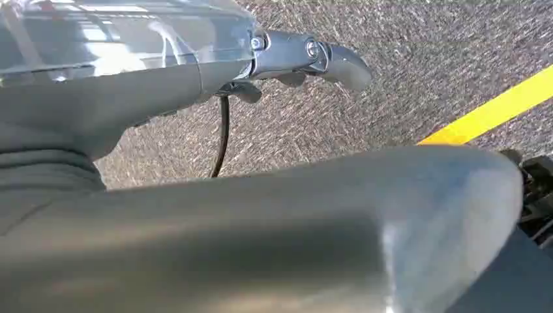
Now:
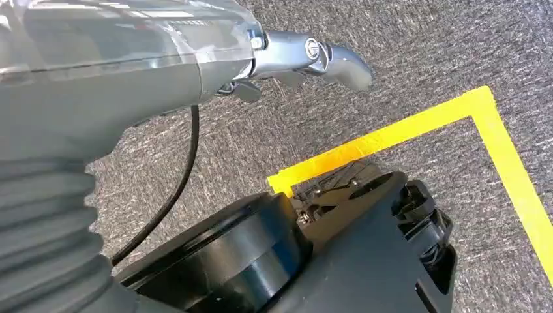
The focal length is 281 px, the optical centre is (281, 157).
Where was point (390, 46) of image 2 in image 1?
[466, 12]
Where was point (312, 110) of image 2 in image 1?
[382, 106]
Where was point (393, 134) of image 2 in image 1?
[491, 114]
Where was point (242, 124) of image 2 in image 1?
[310, 135]
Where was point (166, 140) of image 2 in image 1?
[240, 164]
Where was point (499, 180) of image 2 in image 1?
out of view
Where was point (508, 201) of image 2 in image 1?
out of view
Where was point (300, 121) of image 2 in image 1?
[372, 121]
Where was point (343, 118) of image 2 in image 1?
[422, 107]
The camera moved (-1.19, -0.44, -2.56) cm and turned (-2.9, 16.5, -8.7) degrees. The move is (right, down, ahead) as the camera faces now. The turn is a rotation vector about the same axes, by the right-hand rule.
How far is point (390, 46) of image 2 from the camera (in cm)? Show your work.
In image 1: (466, 12)
Lens distortion: small
Corrected for the turn = (466, 12) rotated by (2.9, -16.5, 8.7) degrees = (387, 36)
Shift in y = 36 - 46 = -10 px
Pixels from centre = 36 - 157 = -121 px
Depth = (focal length · move down - pixels from centre · move ahead) / shift = (281 · (-0.44) - (-121) · (-2.56)) / (-10) = (-123.64 - 309.76) / (-10) = -433.4 / (-10) = 43.3 cm
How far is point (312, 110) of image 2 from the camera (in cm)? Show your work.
In image 1: (382, 106)
Lens distortion: small
Corrected for the turn = (382, 106) rotated by (2.9, -16.5, 8.7) degrees = (305, 104)
Shift in x = 305 - 312 = -7 px, too small to triangulate
Depth by eye ≈ 45.2 cm
